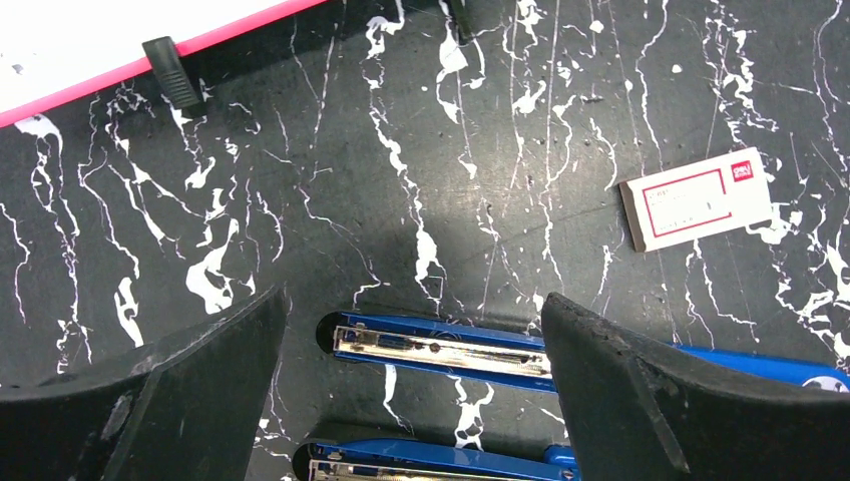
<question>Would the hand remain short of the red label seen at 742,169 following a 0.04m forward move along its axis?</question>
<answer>yes</answer>
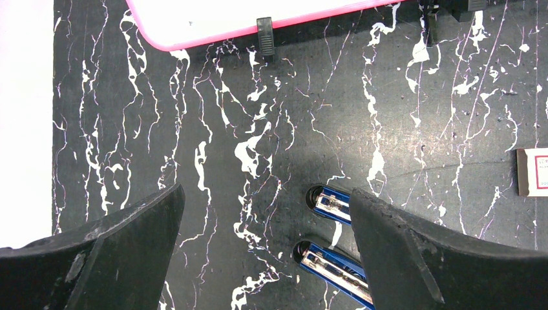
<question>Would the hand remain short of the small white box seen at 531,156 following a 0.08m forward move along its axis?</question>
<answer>no</answer>
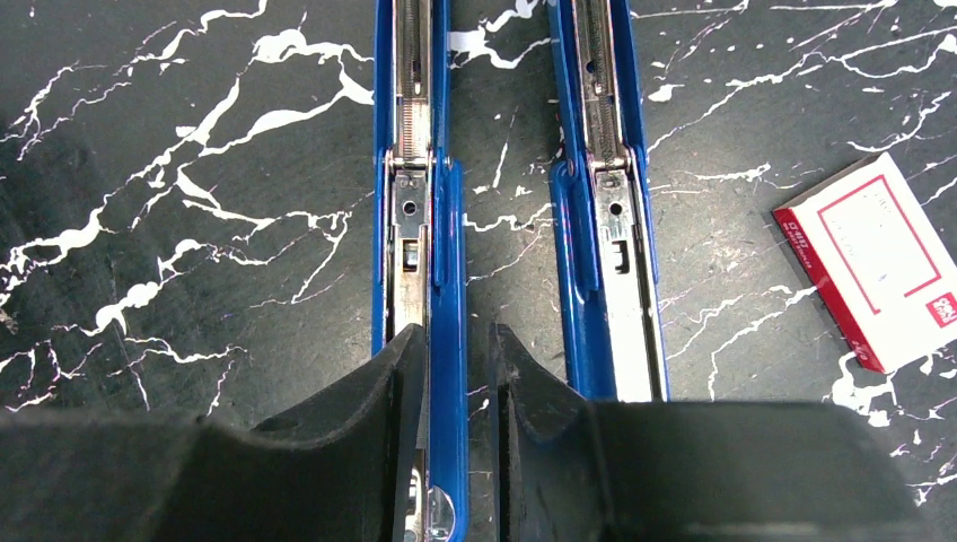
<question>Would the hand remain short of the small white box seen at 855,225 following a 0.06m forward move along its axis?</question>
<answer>no</answer>
